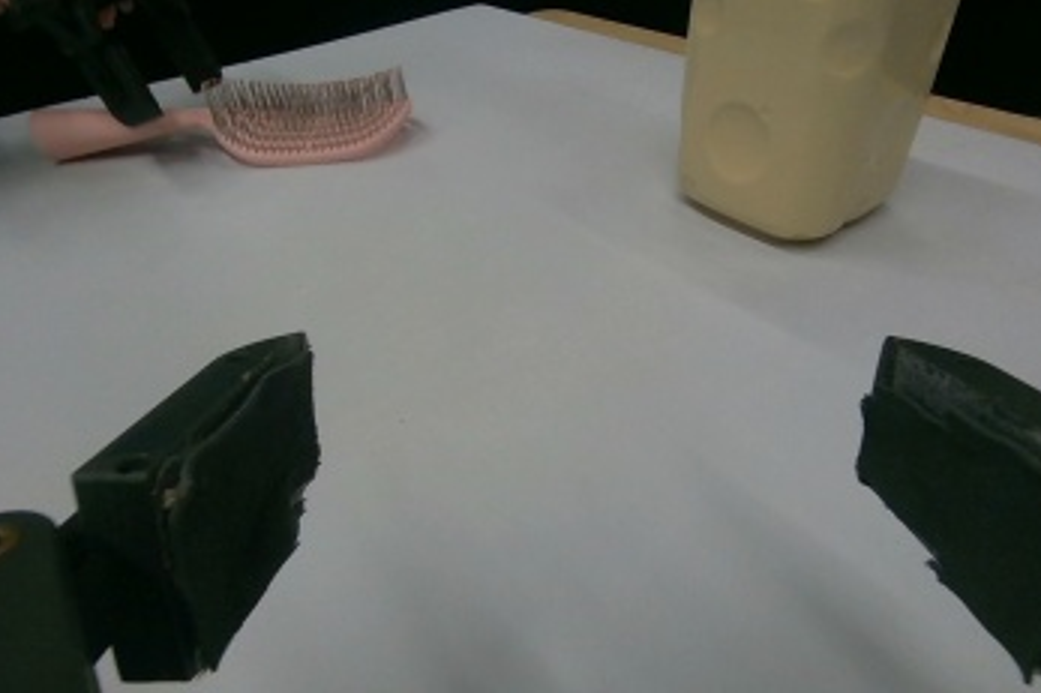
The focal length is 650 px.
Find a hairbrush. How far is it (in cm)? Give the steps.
Location: (280, 124)
Endpoints: (31, 134), (408, 114)
Apparent size = √((408 - 31)² + (134 - 114)²) = 378 px
Real size ≈ 23.4 cm
Depth = focal length · real size / apparent size = 650 · 23.4 / 378 = 40.2 cm
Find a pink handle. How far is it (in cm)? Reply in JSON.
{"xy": [73, 133], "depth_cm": 39.7}
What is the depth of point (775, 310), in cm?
25.1
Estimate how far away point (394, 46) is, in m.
0.561
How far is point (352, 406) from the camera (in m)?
0.224
